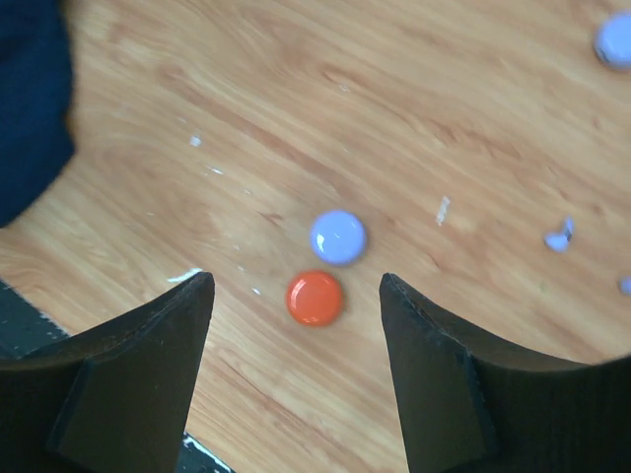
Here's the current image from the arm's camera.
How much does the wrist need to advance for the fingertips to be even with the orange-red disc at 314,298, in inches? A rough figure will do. 4 in
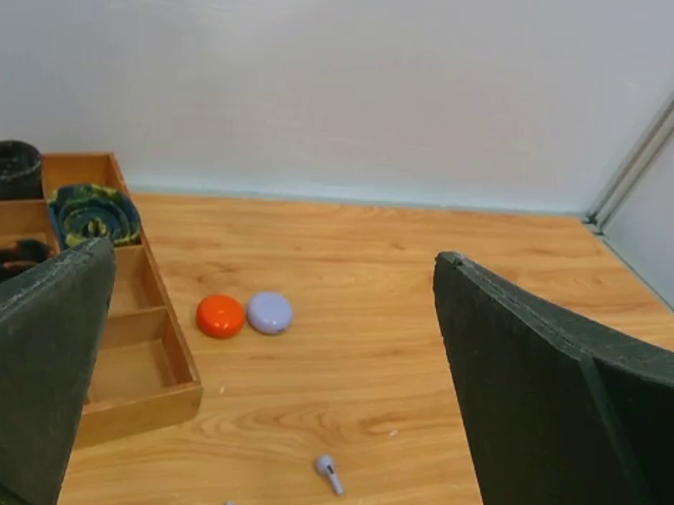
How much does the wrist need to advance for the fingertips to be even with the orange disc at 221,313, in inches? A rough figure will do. 7 in
